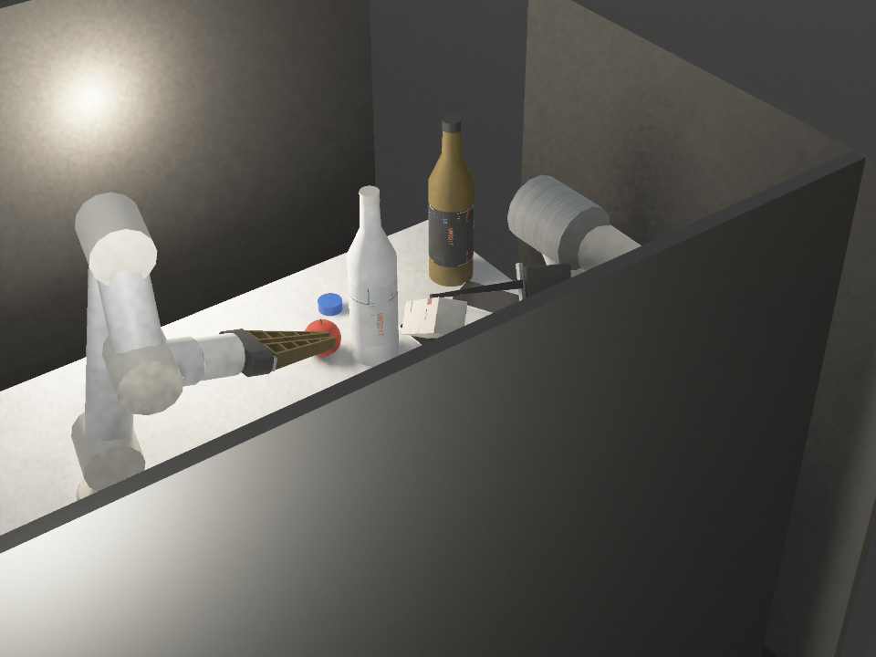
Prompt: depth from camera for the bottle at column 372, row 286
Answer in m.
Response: 2.14 m.

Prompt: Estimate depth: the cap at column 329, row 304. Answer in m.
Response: 2.34 m.

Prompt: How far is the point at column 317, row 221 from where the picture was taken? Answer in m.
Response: 2.68 m.

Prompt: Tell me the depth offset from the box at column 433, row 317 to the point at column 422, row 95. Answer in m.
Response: 2.46 m.

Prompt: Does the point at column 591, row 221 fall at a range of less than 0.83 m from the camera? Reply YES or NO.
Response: NO.

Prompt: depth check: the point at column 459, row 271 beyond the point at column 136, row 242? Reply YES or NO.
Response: YES.

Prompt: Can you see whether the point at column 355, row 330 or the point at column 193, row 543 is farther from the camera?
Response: The point at column 355, row 330.

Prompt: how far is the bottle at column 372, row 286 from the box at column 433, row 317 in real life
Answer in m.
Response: 0.35 m.

